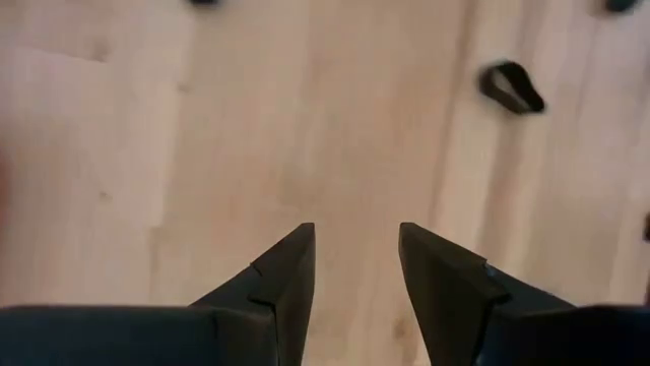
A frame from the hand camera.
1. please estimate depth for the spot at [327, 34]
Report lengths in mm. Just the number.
228
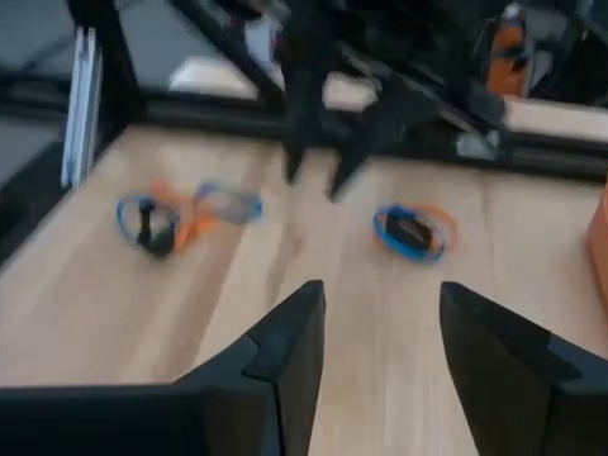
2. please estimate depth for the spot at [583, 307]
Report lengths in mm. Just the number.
338
